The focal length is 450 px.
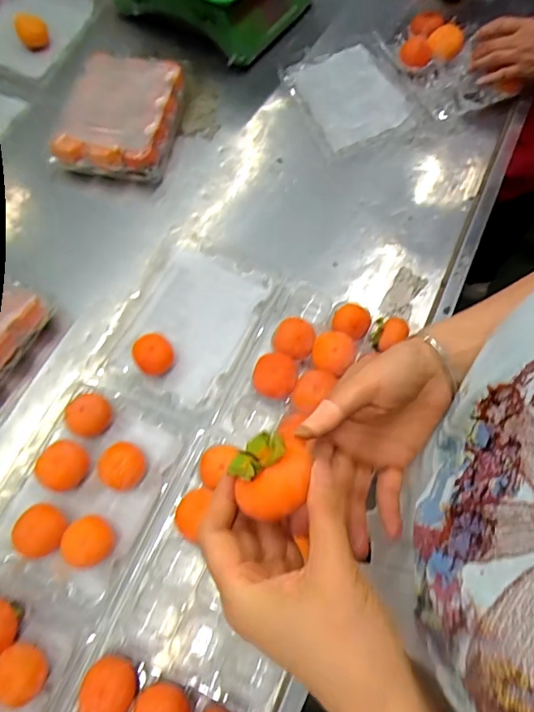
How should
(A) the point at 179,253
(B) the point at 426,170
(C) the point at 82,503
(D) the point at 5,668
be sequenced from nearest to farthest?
(D) the point at 5,668
(C) the point at 82,503
(A) the point at 179,253
(B) the point at 426,170

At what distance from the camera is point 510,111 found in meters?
0.70

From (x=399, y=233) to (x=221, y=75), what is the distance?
42.7 cm

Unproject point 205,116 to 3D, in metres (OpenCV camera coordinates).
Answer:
(-0.102, -0.401, 0.755)

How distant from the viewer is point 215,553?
25.1 cm

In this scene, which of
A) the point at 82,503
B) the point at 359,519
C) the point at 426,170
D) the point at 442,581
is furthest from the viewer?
the point at 426,170

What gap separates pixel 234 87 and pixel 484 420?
760 mm

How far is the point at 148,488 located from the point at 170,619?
0.14 metres

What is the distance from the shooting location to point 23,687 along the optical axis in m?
0.42

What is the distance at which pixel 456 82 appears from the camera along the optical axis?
738 millimetres

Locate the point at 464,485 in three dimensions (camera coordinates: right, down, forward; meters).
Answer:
(0.102, 0.067, 0.234)

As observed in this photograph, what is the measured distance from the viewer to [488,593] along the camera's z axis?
0.583 feet

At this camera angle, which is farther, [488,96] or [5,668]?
[488,96]

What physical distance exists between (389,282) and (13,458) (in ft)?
1.70

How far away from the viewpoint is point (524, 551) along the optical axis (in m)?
0.18

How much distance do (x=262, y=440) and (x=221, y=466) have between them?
223 millimetres

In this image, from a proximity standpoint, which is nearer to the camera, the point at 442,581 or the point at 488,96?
the point at 442,581

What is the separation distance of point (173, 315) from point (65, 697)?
0.42 metres

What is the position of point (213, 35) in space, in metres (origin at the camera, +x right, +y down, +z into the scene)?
(-0.091, -0.551, 0.776)

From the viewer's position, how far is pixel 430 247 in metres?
0.66

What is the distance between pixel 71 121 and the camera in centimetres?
72.5

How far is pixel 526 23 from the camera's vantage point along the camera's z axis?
648 mm

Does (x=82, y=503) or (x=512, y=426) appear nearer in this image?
(x=512, y=426)
